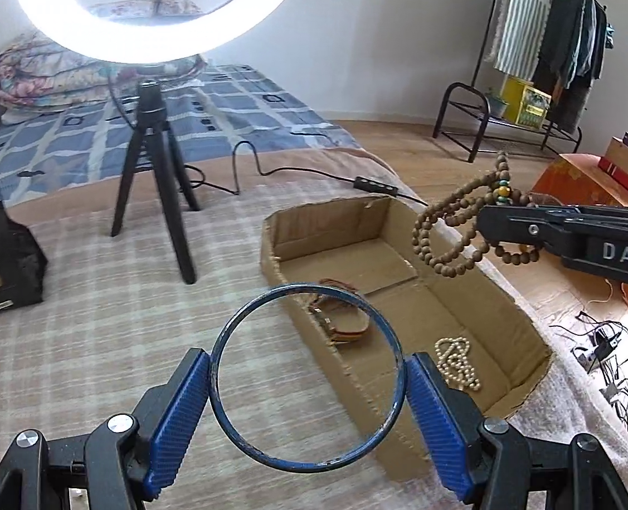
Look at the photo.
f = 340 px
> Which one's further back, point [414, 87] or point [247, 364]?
Point [414, 87]
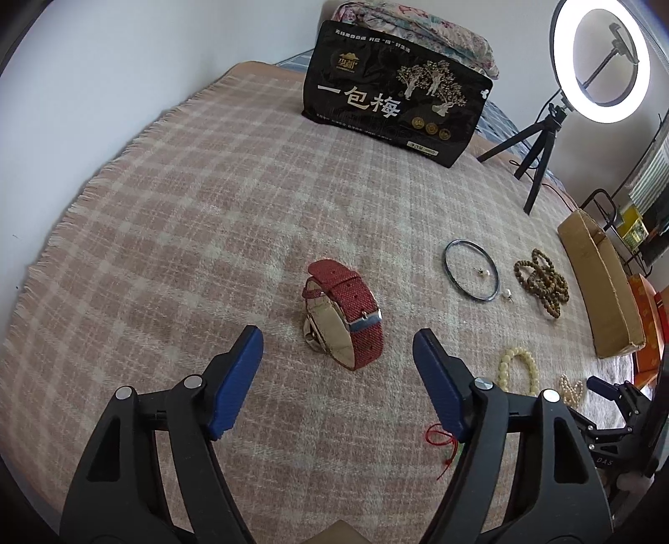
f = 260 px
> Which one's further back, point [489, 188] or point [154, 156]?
Point [489, 188]
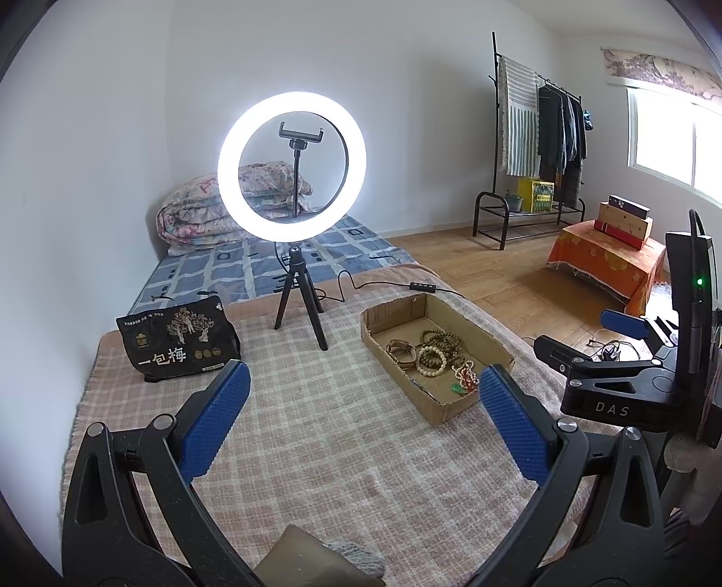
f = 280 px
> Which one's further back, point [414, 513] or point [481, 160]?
Point [481, 160]
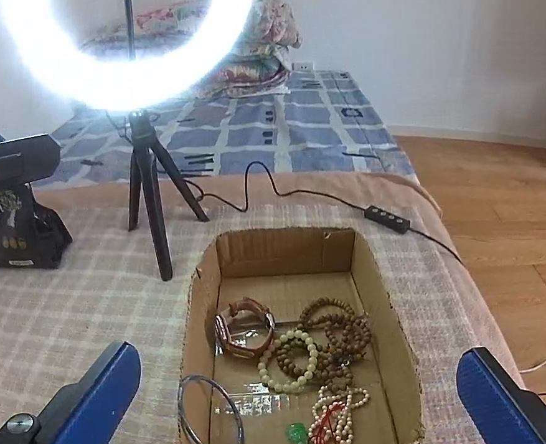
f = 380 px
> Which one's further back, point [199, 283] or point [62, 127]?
Point [62, 127]
